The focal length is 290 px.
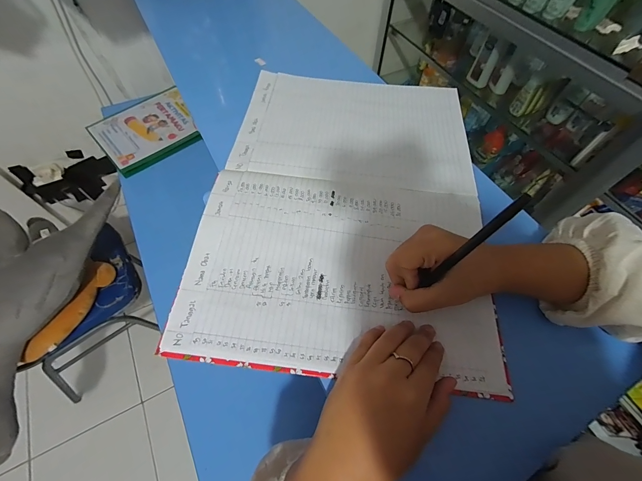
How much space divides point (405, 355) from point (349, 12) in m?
1.459

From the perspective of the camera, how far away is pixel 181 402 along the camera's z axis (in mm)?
536

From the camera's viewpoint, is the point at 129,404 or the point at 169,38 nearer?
the point at 169,38

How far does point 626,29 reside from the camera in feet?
2.653

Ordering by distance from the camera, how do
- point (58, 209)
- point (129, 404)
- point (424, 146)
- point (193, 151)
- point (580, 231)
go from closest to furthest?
1. point (580, 231)
2. point (424, 146)
3. point (193, 151)
4. point (58, 209)
5. point (129, 404)

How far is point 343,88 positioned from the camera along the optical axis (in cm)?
44.5

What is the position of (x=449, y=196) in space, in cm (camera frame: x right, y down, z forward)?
(14.9, -5.0, 33.9)

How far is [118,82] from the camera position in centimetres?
97.2

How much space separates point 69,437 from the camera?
1.177 meters

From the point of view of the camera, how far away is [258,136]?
38.7 centimetres

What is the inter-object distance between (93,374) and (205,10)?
1425mm

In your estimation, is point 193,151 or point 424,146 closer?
point 424,146

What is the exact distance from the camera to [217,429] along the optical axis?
529mm

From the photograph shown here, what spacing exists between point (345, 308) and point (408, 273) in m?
0.069

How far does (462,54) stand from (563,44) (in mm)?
562

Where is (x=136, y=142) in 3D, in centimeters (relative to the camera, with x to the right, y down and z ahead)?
(-53.7, -28.5, 85.4)

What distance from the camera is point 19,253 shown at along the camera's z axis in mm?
768

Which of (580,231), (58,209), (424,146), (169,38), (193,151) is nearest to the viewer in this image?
(580,231)

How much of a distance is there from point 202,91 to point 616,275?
2.919ft

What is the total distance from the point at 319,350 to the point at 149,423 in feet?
4.226

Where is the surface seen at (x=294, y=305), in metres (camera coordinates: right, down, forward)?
(-0.025, 0.062, 0.279)

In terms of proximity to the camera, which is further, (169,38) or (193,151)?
(193,151)

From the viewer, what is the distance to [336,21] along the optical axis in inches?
50.20
